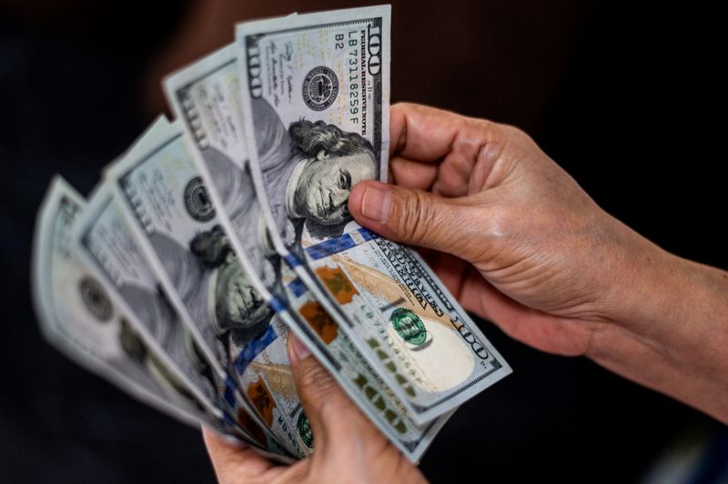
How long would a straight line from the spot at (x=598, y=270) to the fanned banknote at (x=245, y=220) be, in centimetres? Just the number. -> 13.1
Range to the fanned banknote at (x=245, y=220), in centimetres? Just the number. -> 31.9
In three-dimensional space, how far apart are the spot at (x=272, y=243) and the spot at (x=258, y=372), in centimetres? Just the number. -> 4.6
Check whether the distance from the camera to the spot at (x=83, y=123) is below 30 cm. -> no
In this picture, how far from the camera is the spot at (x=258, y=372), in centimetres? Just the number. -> 32.2
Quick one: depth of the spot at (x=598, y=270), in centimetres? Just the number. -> 34.1
